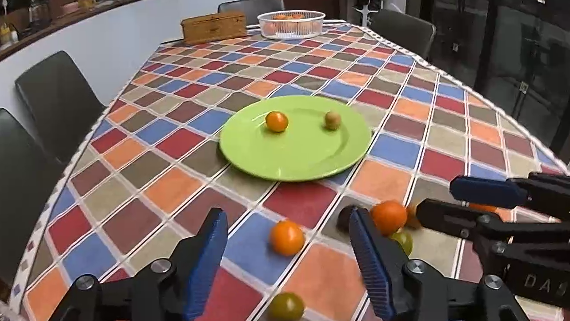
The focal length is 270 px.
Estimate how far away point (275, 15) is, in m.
1.03
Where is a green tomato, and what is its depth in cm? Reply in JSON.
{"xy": [285, 306], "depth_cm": 18.4}
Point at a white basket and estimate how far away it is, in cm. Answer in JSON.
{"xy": [303, 27], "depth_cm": 92.5}
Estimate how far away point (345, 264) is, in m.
0.24
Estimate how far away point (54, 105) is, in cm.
72.5
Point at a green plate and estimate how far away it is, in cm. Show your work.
Pixel: (305, 152)
Endpoints: (220, 138), (370, 138)
Apparent span = 370 - 220 = 150 px
Actual span ≈ 21.1 cm
Depth = focal length * actual span / apparent span = 270 * 21.1 / 150 = 38.0 cm
